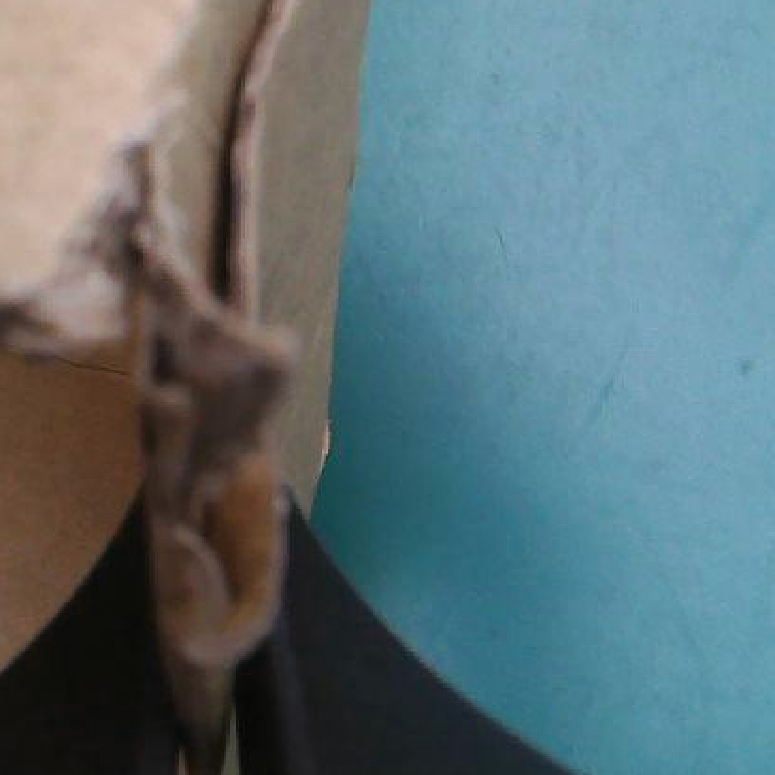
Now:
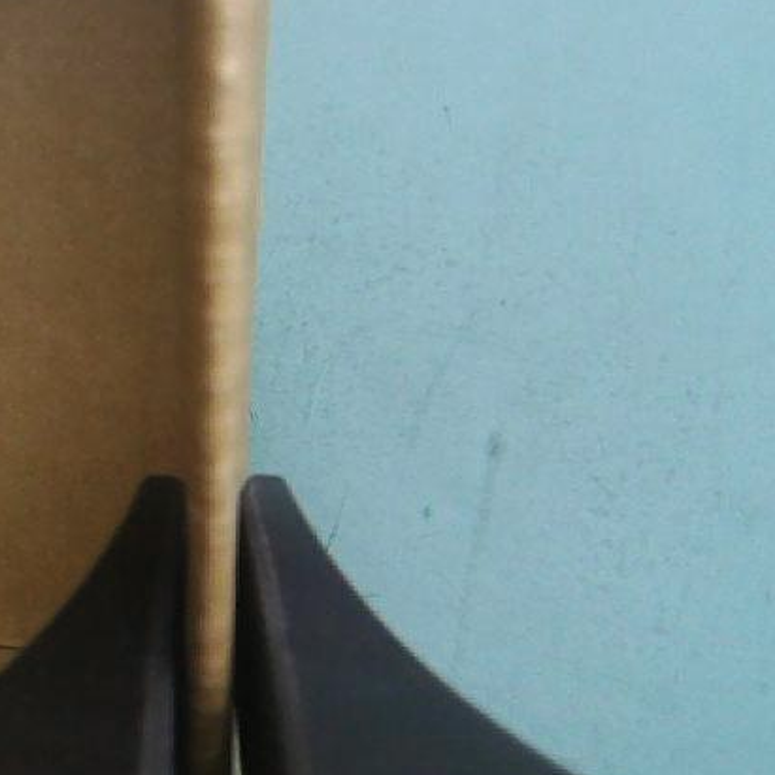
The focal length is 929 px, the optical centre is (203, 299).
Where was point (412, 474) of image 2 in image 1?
[719, 315]
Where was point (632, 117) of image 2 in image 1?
out of view
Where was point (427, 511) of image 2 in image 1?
[739, 365]
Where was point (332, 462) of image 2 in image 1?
[603, 299]
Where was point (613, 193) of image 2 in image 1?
out of view
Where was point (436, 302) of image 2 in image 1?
[770, 81]
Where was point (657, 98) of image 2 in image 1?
out of view
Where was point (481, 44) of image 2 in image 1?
out of view
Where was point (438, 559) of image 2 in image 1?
[753, 427]
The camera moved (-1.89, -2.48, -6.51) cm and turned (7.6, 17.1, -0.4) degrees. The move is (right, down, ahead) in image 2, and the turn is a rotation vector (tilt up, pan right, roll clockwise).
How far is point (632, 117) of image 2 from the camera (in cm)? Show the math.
Same point in image 1: out of view, so can't triangulate
Estimated depth ≈ 41.0 cm
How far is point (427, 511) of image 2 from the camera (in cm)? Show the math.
Same point in image 1: (739, 365)
Lens distortion: small
Corrected for the turn = (739, 365) rotated by (-7.6, -17.1, 0.4) degrees = (420, 479)
Shift in y = 479 - 511 = -32 px
Pixels from centre = 479 - 299 = 180 px
Depth = (focal length * move down - pixels from centre * move ahead) / shift = (929 * (-2.48) - 180 * (-6.51)) / (-32) = (-2303.92 - (-1171.8)) / (-32) = -1132.12 / (-32) = 35.4 cm
